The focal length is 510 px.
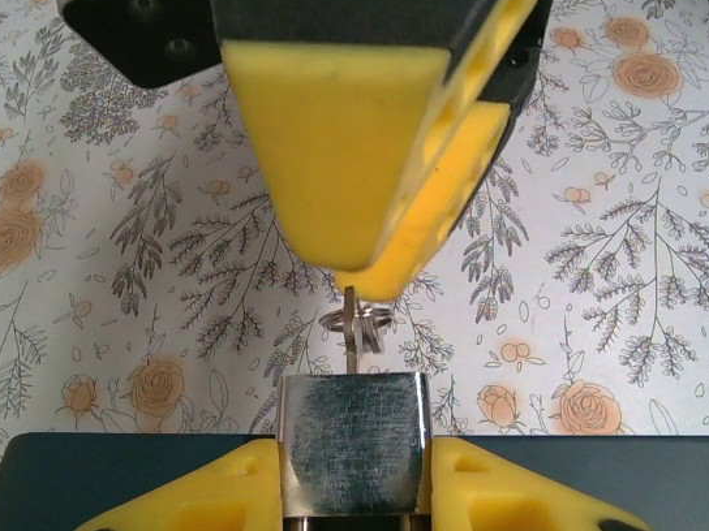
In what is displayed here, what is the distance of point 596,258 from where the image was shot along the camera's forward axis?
259 mm

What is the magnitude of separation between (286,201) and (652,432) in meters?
0.208

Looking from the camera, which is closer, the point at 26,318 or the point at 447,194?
the point at 447,194

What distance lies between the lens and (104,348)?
254mm

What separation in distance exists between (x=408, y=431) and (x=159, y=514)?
0.043m

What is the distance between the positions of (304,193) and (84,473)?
0.078 metres

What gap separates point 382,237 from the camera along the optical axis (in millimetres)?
85

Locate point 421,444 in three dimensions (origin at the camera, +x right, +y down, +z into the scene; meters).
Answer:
(0.012, 0.032, 0.089)

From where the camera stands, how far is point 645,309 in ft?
0.800

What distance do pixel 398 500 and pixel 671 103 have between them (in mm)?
317

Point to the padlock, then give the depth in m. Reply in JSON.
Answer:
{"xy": [355, 439], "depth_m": 0.090}

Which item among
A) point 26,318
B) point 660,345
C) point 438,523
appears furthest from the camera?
point 26,318

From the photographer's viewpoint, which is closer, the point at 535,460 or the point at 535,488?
the point at 535,488

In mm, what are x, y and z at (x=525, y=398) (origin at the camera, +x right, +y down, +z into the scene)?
(77, 60, 227)

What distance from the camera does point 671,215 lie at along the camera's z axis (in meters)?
0.268

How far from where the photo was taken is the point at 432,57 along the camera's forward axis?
6.8 cm

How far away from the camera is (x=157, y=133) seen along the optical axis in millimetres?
326

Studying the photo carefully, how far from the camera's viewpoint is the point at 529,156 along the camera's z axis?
0.964ft
